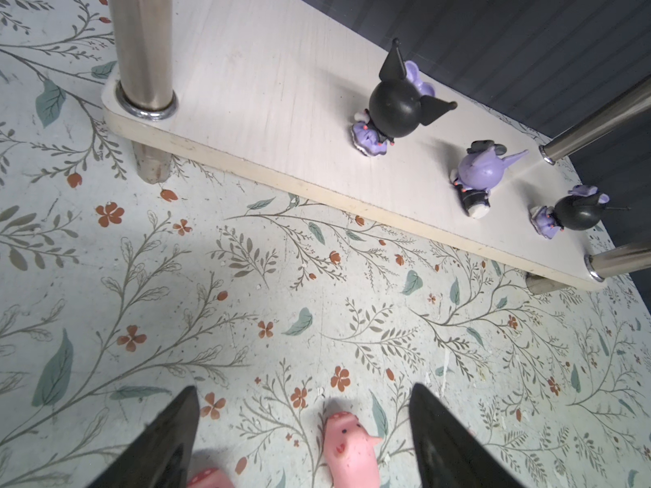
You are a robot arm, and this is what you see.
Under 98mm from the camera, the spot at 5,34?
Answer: no
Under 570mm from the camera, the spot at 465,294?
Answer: yes
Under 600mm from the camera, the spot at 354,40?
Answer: yes
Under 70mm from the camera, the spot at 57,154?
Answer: no
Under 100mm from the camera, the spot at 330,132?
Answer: no
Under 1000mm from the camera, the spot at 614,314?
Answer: yes
